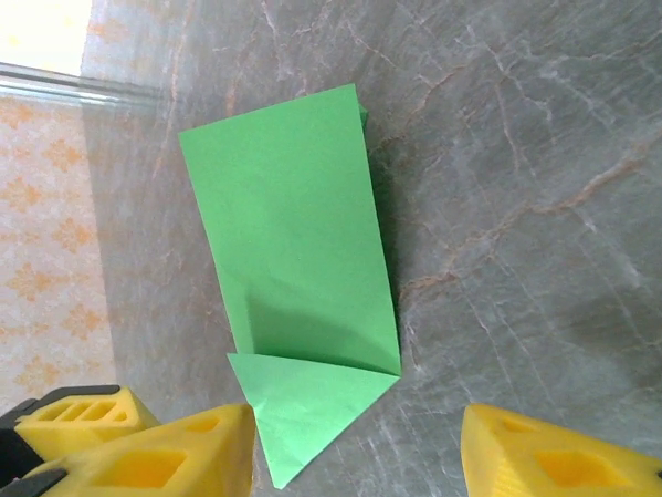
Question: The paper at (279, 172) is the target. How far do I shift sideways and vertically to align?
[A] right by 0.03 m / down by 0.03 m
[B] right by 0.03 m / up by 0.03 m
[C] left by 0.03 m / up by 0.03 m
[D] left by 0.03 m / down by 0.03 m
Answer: [C]

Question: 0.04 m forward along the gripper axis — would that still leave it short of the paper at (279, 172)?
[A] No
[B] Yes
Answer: [B]

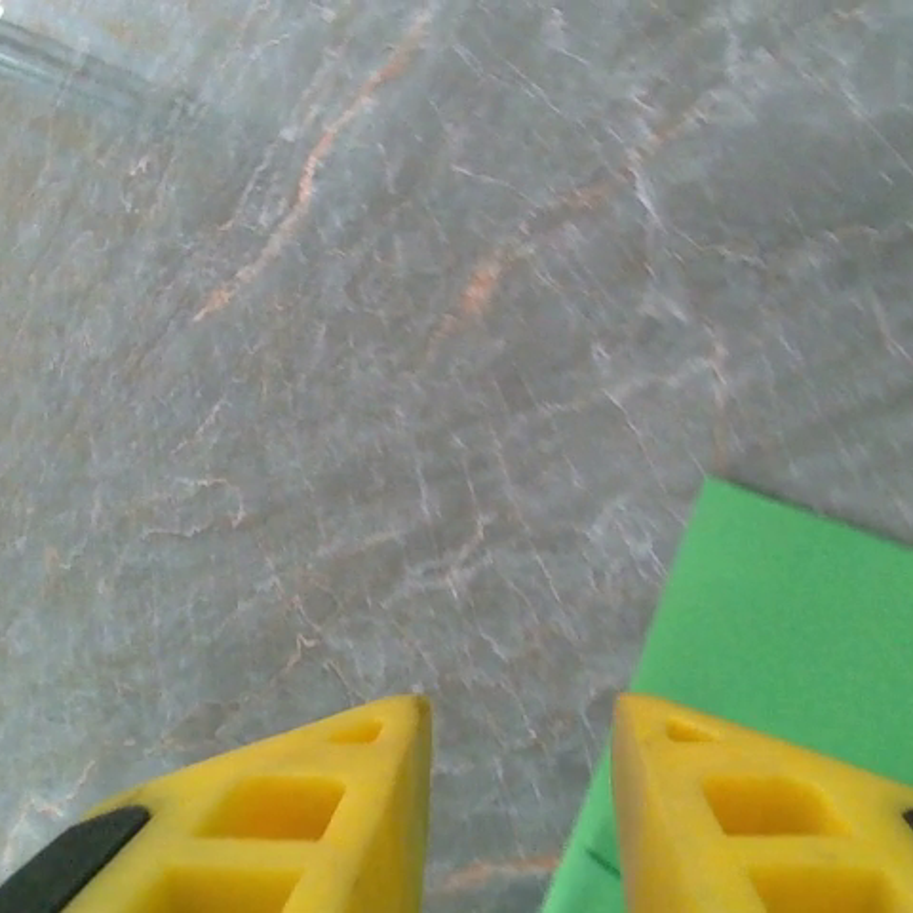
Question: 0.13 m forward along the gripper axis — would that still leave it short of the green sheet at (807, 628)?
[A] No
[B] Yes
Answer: [A]

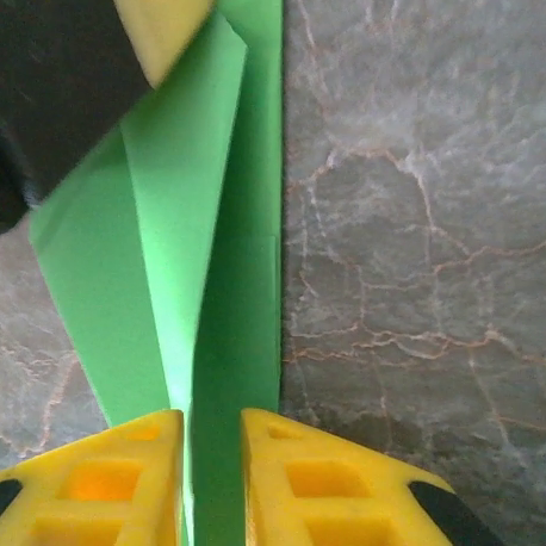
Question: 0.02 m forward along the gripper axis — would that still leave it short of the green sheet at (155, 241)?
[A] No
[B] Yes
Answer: [B]

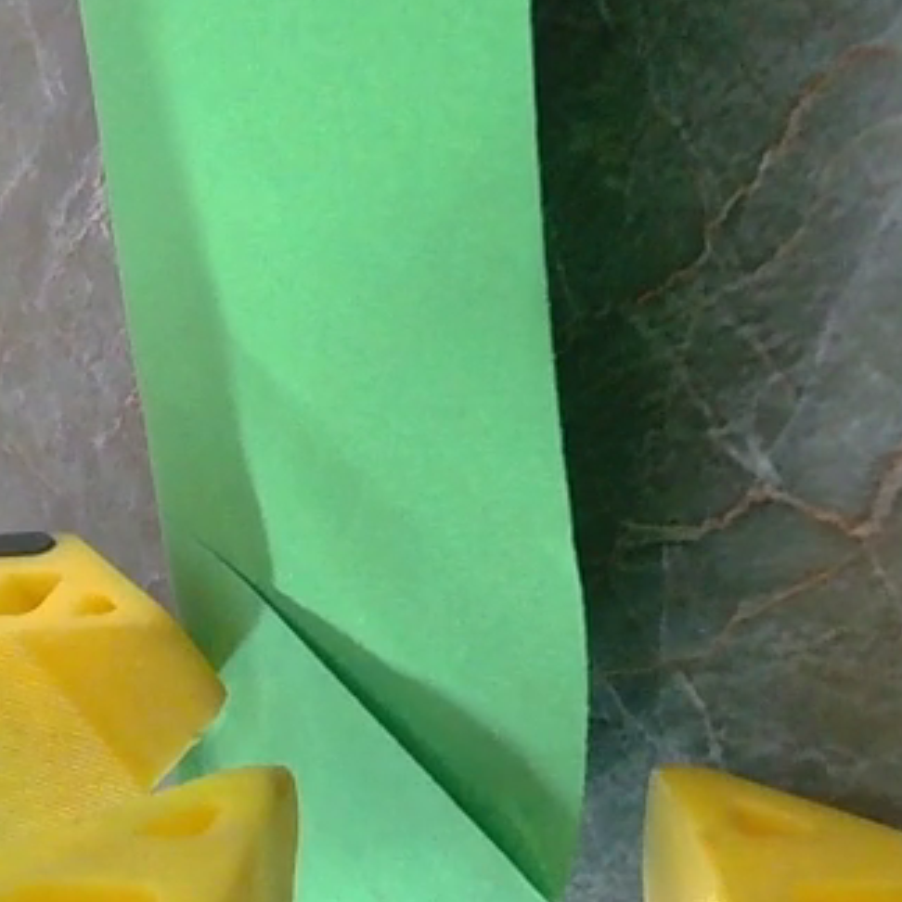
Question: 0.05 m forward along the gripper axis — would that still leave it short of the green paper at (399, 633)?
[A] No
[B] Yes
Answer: [A]

